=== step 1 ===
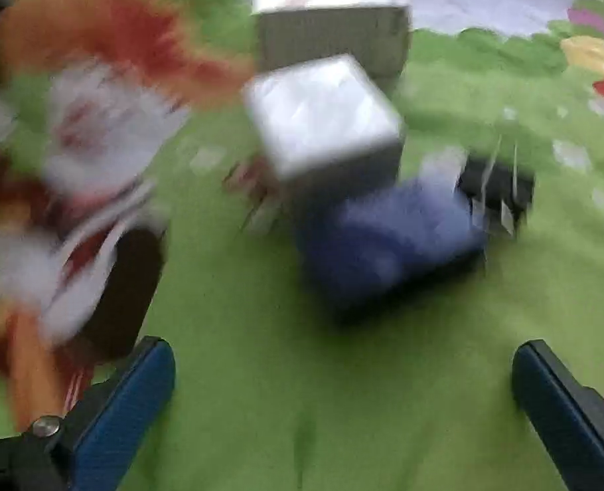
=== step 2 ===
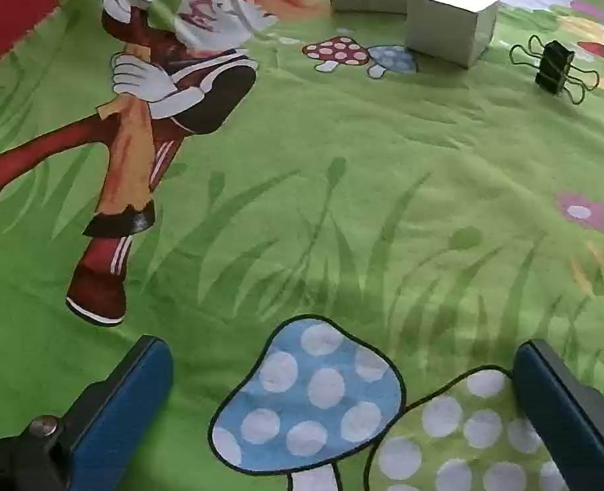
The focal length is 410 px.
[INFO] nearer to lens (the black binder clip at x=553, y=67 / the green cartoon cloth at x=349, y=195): green cartoon cloth
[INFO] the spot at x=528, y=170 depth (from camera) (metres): 0.153
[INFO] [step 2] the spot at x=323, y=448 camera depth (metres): 0.102
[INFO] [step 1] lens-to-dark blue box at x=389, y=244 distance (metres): 0.108
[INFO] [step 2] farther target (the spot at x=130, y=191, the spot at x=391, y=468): spot at x=130, y=191
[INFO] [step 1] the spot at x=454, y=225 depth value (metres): 0.110
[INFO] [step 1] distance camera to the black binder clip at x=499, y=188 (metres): 0.120
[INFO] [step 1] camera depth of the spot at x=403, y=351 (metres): 0.117
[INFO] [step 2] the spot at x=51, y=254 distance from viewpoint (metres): 0.139
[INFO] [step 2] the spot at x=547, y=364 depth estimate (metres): 0.090
